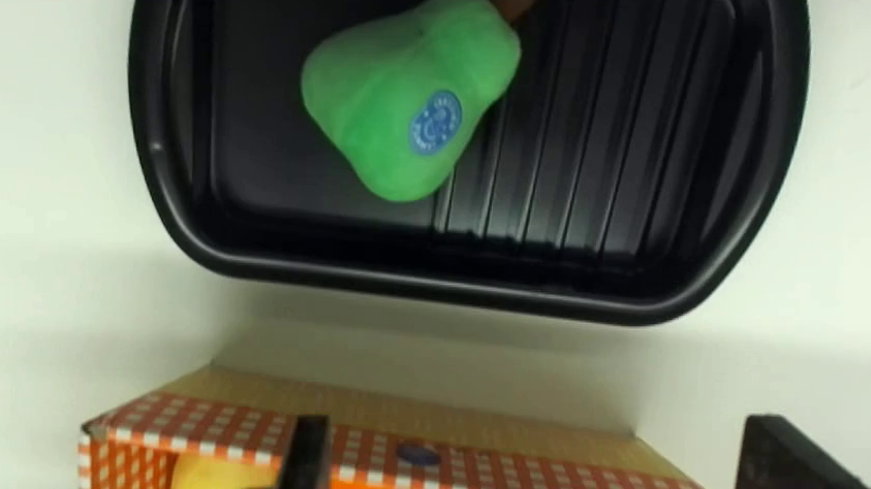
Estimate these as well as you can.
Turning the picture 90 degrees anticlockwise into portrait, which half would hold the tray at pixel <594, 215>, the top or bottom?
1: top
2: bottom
1: top
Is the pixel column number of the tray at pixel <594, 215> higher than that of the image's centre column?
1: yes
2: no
1: yes
